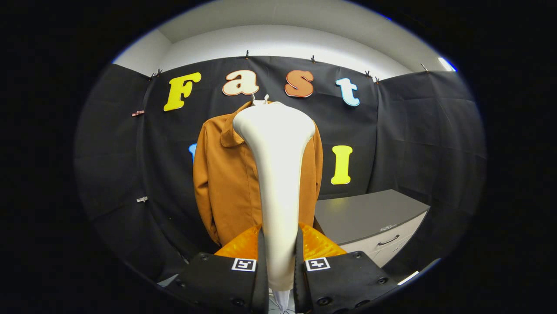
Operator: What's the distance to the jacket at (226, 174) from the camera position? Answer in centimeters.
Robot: 42.1 centimeters
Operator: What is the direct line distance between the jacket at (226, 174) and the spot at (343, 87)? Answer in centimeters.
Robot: 105.9 centimeters
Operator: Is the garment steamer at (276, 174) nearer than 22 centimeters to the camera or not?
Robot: yep
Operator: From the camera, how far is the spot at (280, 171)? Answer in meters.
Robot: 0.110 meters
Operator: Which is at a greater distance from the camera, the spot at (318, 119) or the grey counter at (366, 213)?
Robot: the spot at (318, 119)
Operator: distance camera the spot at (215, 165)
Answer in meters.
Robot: 0.412 meters
